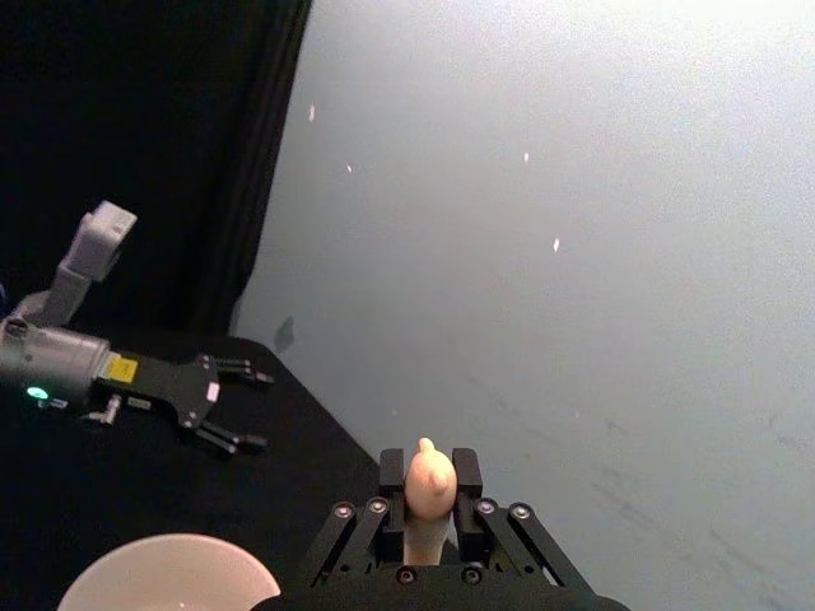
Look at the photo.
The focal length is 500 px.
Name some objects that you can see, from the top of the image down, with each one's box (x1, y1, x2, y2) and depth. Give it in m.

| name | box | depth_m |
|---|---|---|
| black curtain | [0, 0, 311, 334] | 0.927 |
| white bowl | [57, 533, 280, 611] | 0.354 |

